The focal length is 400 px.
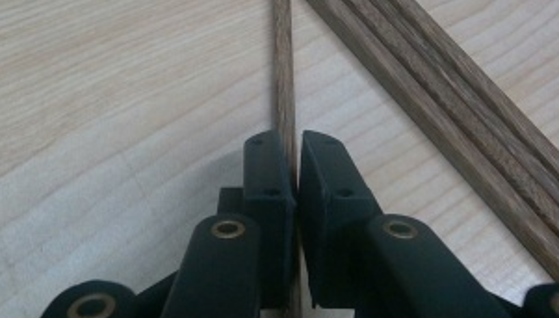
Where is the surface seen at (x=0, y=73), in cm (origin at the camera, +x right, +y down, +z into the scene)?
(-8.7, -2.7, 11.9)

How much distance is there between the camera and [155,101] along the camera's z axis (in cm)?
12.1

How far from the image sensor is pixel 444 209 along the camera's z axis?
0.386 ft

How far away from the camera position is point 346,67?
135 mm

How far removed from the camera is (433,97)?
130 millimetres

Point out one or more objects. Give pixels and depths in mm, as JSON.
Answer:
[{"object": "single wooden chopstick", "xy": [283, 41], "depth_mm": 135}]

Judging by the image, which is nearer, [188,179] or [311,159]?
[311,159]

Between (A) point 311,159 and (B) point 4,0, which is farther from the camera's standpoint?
(B) point 4,0

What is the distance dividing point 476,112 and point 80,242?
12.2cm

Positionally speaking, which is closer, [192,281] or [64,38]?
[192,281]

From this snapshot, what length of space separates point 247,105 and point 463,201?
6.9 centimetres

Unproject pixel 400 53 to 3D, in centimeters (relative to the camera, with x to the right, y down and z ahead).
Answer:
(3.9, -3.5, 13.5)

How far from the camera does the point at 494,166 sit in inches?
4.83

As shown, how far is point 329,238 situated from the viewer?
7.7 centimetres

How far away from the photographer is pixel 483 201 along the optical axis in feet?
0.393

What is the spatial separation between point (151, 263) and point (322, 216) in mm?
50

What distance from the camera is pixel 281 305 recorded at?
82 mm

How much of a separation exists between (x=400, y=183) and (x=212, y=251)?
0.233 ft
